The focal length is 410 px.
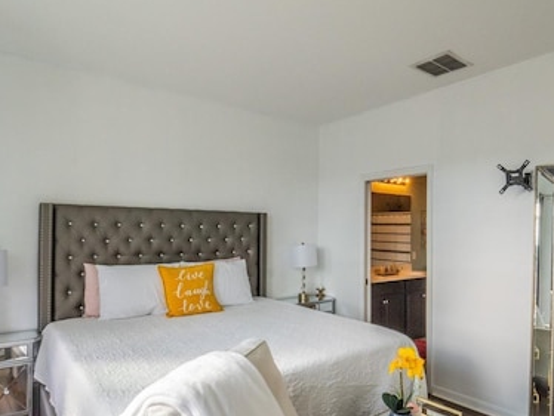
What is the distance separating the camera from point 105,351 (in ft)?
7.11

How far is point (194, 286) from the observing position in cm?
321

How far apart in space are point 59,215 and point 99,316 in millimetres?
822

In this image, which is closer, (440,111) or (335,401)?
(335,401)

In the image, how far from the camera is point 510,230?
2957 millimetres

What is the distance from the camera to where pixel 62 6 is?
8.01 ft

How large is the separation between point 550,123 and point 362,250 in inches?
79.6

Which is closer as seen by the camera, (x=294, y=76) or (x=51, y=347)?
(x=51, y=347)

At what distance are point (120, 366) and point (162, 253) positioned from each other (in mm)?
1713

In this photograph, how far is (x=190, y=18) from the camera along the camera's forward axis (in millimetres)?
2496

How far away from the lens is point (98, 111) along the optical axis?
136 inches

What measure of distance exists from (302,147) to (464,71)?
1946mm

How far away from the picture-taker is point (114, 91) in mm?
3527

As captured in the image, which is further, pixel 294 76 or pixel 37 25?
pixel 294 76

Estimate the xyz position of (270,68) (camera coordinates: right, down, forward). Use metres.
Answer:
(-0.04, -1.07, 3.21)

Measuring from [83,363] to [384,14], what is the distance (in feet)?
8.14

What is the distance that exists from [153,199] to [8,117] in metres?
1.18

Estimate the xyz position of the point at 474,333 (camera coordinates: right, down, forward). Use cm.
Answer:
(159, 102, 313)

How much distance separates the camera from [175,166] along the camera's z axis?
381cm

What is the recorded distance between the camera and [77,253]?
319cm

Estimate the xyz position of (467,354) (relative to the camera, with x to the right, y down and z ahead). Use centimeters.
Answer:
(155, 120, 317)

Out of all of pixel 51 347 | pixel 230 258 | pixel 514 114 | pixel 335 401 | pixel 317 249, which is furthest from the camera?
pixel 317 249

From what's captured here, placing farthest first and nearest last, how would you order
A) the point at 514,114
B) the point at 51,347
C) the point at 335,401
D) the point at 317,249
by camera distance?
the point at 317,249 > the point at 514,114 > the point at 51,347 > the point at 335,401
